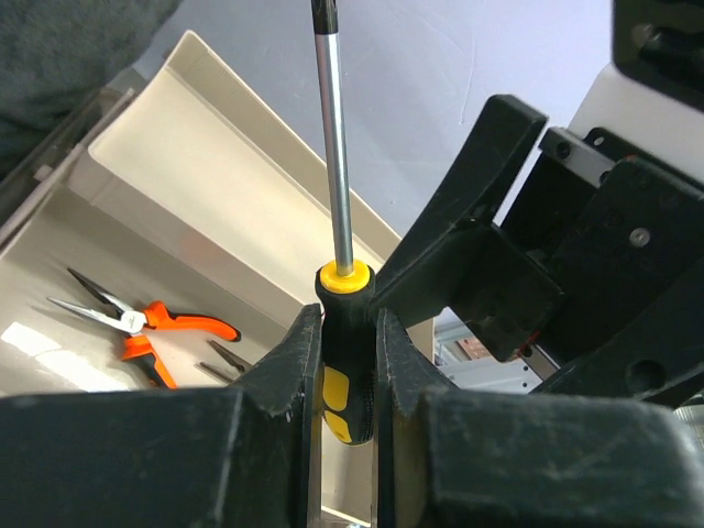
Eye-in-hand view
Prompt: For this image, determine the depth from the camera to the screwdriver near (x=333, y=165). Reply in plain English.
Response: Looks like 103 millimetres.

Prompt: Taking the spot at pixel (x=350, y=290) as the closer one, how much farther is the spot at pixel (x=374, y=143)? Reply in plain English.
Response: Estimated 572 millimetres.

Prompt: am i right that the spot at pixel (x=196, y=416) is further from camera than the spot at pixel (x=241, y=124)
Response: No

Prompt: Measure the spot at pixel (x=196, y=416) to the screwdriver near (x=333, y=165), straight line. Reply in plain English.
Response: I'd say 78 millimetres.

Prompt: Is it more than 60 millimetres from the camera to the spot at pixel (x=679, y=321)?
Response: Yes

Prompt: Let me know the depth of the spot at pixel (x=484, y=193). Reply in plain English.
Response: Roughly 155 millimetres.

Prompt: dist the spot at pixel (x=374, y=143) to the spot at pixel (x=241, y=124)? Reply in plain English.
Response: My estimate is 319 millimetres.

